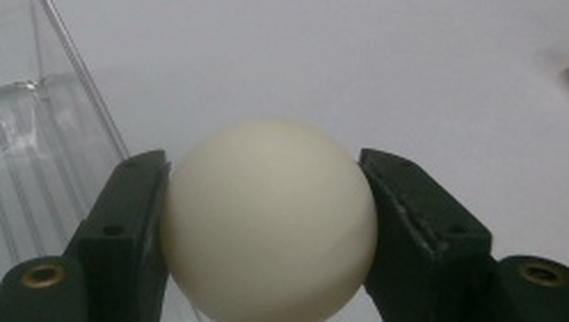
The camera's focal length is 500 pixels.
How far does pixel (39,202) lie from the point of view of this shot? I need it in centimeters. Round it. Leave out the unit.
21
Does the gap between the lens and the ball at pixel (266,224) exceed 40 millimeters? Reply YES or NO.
YES
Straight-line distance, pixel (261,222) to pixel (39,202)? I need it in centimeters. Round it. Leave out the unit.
17
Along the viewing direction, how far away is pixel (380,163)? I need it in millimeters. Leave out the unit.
87
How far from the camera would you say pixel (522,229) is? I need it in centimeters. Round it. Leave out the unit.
27
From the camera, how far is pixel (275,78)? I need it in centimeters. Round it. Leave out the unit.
29
